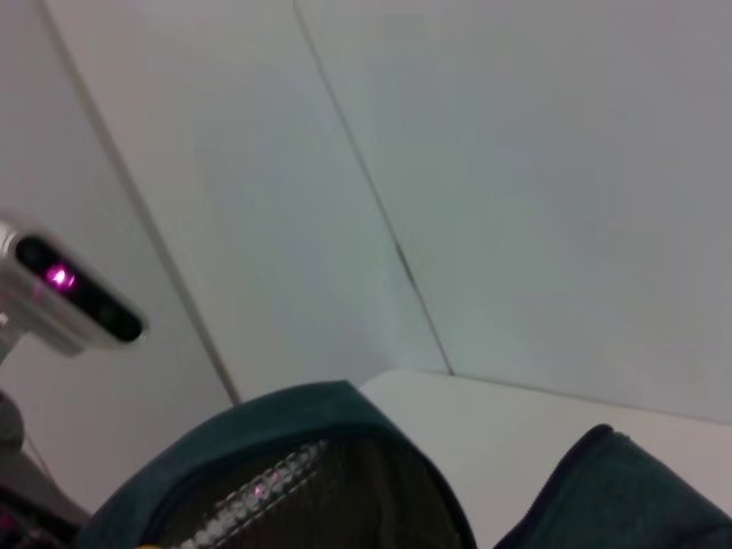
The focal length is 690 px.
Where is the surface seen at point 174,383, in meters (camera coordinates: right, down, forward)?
(-0.401, 0.214, 1.399)

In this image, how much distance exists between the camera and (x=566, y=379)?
0.562 metres

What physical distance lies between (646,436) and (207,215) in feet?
2.349

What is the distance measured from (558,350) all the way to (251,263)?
20.74 inches

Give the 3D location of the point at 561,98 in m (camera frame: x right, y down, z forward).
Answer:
(0.117, -0.112, 0.436)

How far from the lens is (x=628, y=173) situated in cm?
42.5

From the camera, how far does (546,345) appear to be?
56.0 centimetres

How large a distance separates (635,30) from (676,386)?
23.9 centimetres

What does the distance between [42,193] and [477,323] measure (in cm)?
99.6

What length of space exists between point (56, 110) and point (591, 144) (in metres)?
1.145

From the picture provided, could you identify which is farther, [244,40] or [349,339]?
[349,339]

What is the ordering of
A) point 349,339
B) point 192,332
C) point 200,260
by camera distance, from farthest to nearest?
1. point 192,332
2. point 200,260
3. point 349,339

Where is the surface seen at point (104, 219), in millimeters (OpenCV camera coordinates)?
(-514, -111, 1333)

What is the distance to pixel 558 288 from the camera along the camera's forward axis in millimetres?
518

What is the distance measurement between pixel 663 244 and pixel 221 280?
0.821 meters

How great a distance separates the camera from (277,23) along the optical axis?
63.5 cm

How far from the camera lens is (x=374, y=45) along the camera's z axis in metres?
0.547

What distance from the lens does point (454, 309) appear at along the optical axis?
632 mm

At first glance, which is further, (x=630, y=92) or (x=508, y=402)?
(x=508, y=402)

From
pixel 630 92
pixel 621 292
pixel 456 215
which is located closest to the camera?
pixel 630 92

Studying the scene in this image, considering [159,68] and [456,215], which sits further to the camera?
[159,68]

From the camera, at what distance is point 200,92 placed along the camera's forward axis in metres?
0.825

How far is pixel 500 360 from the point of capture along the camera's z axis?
2.026ft
